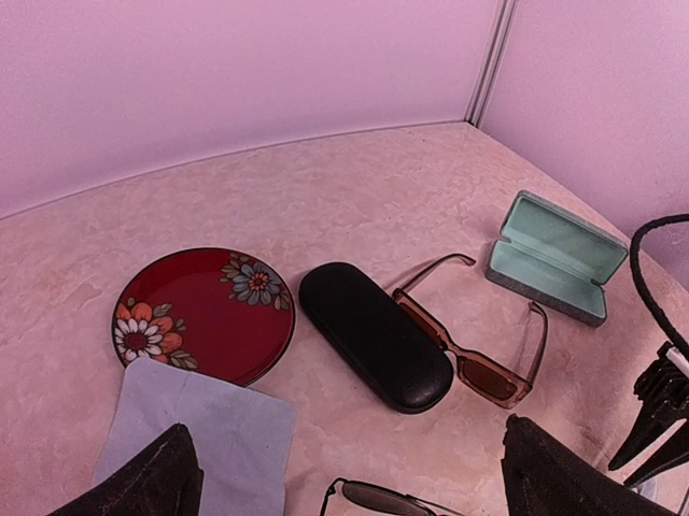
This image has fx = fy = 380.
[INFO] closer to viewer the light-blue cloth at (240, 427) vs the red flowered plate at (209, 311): light-blue cloth
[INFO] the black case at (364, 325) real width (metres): 0.06
